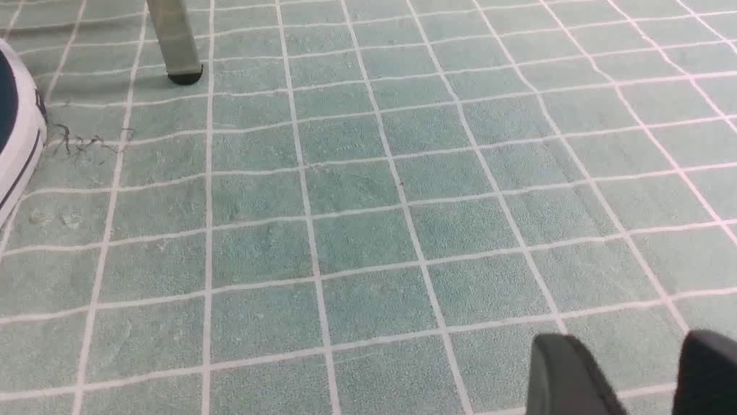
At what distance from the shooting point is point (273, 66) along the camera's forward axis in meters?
0.45

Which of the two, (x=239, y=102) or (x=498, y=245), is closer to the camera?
(x=498, y=245)

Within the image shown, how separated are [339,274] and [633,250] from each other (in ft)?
0.45

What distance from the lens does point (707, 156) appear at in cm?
35.7

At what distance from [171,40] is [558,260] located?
0.27 meters

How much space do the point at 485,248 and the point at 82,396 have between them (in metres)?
0.18

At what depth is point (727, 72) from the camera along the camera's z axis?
0.42 metres

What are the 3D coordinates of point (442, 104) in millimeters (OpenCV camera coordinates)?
(45, -63, 404)

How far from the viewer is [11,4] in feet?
1.74

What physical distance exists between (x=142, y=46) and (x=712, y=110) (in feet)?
1.23

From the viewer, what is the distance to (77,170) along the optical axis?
1.199 feet

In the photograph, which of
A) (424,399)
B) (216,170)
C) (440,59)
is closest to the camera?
(424,399)

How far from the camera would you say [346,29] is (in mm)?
482

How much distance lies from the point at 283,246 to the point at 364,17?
0.24 meters

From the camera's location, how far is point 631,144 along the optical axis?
0.37m

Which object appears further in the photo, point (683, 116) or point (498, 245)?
point (683, 116)

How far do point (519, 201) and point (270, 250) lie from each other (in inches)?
5.04

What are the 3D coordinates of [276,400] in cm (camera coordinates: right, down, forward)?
(-3.6, 7.5, 25.3)

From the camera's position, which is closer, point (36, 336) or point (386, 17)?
point (36, 336)

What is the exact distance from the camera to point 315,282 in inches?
11.78

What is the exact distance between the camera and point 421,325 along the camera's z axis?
277 mm

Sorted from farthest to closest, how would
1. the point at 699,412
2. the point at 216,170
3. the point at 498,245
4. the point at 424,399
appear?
the point at 216,170, the point at 498,245, the point at 424,399, the point at 699,412

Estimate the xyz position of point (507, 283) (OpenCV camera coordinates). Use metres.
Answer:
(0.062, 0.034, 0.294)
